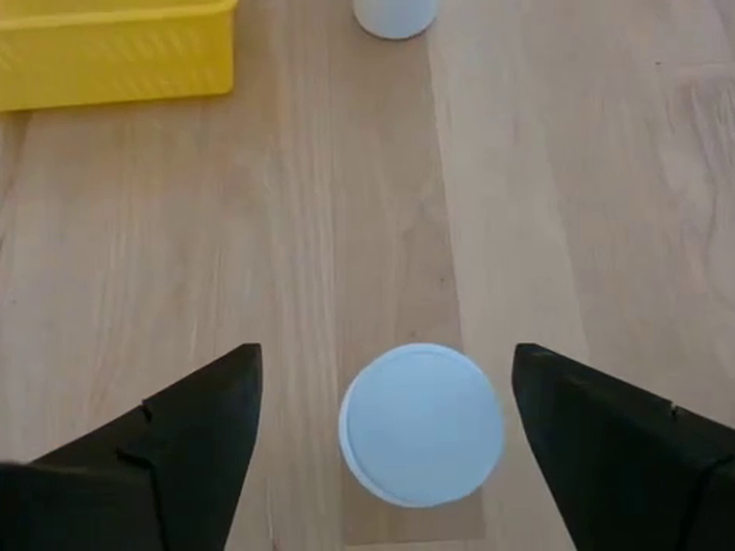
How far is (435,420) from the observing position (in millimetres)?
113

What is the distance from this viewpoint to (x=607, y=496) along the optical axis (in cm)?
7.6

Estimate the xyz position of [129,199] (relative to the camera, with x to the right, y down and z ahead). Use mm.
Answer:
(-103, -33, 208)

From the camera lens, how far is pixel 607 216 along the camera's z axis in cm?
21.1

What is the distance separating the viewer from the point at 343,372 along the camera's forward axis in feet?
0.613

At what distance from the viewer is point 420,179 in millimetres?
215

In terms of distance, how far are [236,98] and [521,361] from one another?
7.23 inches

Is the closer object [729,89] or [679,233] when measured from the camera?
[679,233]

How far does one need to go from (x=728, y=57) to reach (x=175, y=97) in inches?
10.15

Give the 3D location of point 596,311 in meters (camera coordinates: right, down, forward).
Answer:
(0.088, 0.014, 0.197)

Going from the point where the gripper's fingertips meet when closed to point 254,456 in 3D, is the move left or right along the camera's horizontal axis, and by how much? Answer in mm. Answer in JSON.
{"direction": "left", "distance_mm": 44}

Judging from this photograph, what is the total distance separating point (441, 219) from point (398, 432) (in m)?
0.115

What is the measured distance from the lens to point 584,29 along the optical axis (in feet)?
0.801

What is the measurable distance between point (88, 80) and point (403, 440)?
0.637ft

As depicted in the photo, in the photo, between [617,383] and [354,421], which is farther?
[354,421]

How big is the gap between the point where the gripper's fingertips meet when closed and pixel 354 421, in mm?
18

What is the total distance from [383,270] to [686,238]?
124mm

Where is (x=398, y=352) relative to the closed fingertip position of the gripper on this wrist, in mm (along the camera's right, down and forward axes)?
(3, -1, 9)

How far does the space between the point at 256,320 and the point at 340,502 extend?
73 mm

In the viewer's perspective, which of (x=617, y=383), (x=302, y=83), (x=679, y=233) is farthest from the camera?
(x=302, y=83)

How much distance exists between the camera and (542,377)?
0.307 feet

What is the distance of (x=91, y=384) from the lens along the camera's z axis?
18.2 cm

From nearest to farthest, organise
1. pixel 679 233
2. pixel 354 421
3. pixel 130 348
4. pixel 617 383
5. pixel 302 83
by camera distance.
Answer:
pixel 617 383 → pixel 354 421 → pixel 130 348 → pixel 679 233 → pixel 302 83

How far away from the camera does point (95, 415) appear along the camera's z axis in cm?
17.8

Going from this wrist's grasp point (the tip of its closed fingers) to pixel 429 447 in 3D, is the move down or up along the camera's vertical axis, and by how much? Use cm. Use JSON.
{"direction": "down", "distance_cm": 1.9}

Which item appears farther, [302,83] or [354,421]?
[302,83]

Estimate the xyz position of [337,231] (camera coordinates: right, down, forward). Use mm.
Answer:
(-13, -18, 206)
